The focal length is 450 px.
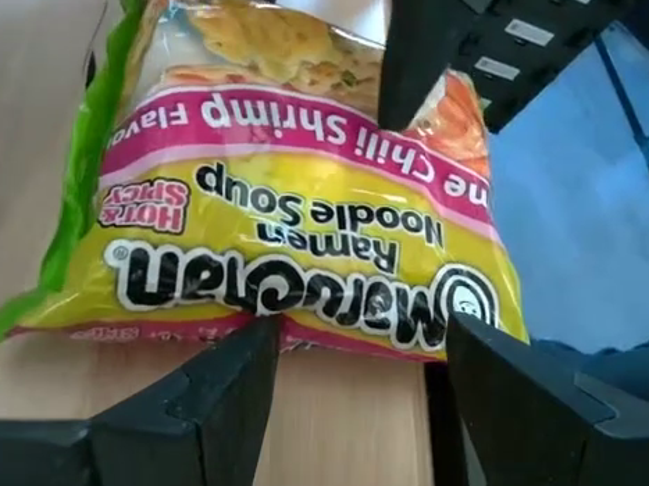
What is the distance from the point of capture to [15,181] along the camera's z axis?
0.411 ft

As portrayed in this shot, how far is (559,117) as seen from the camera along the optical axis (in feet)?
6.14

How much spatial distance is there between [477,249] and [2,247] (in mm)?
130

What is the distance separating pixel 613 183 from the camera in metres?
1.79

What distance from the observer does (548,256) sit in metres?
1.44

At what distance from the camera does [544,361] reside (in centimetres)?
7.8

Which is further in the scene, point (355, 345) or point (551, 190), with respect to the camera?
point (551, 190)

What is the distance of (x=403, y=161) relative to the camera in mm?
134

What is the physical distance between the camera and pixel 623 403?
0.06 metres

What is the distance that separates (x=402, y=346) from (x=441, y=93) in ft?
0.28

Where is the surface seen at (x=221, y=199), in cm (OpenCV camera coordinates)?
(-2.5, -1.0, 10.8)

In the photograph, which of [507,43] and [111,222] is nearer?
[111,222]

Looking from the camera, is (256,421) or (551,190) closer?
(256,421)

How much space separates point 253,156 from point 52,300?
0.190ft

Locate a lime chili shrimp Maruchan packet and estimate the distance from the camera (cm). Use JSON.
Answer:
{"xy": [288, 232], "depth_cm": 11.0}

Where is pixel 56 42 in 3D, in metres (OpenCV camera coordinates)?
(-0.091, -0.068, 0.151)

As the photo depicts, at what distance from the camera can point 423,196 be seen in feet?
0.43
